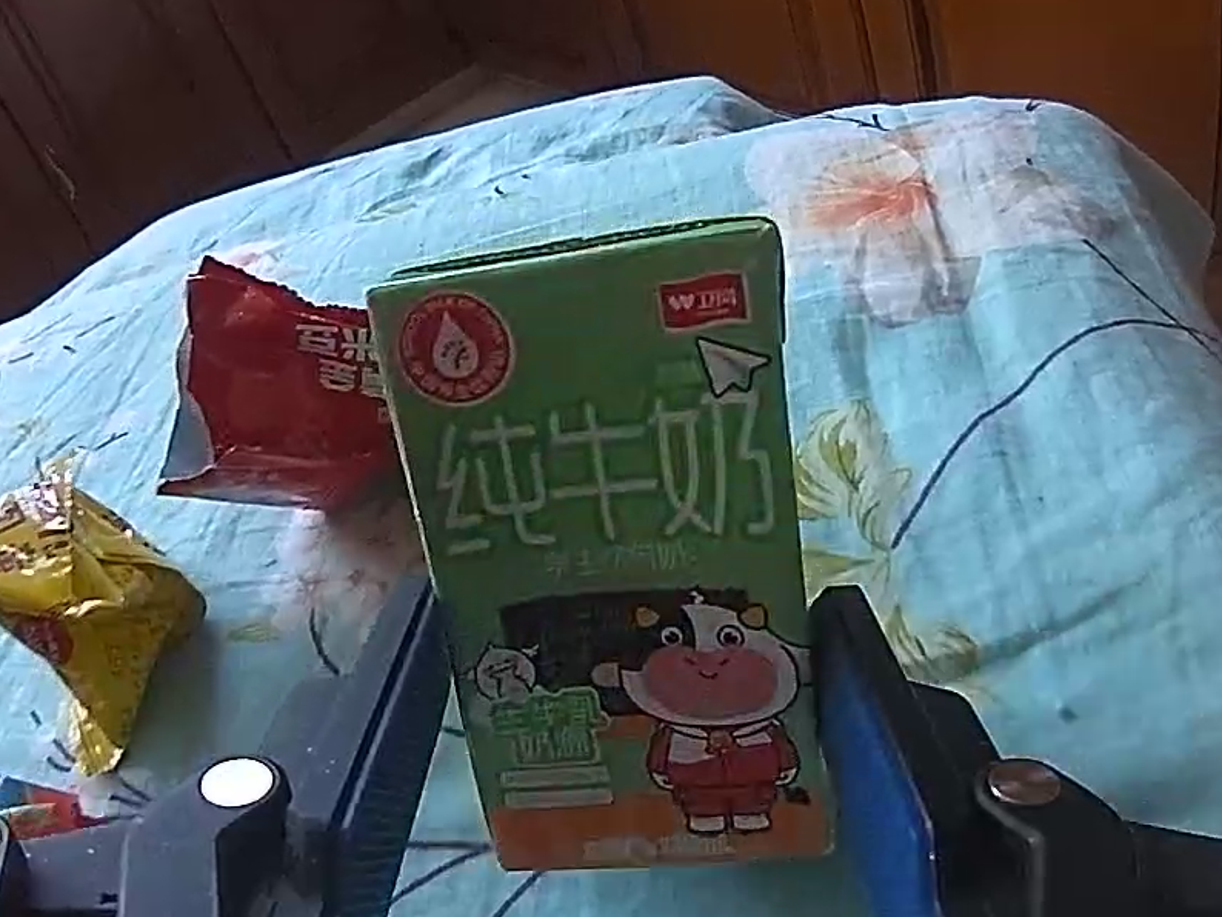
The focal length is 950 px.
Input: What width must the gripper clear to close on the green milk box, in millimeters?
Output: about 43 mm
